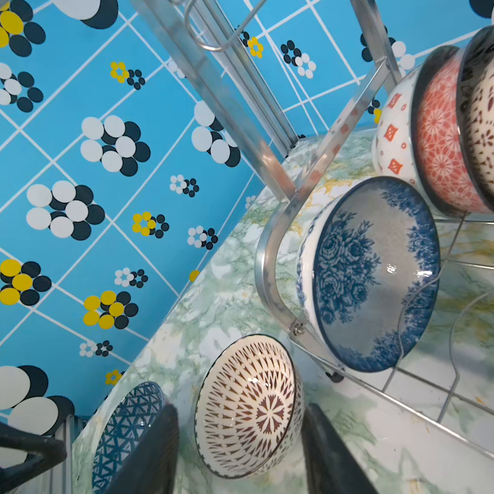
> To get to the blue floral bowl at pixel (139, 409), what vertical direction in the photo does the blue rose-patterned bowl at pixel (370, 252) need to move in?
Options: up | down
down
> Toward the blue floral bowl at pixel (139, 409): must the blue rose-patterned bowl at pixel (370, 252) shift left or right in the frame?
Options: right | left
left
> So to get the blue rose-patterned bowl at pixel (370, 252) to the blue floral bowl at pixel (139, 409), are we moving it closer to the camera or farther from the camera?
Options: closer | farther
farther
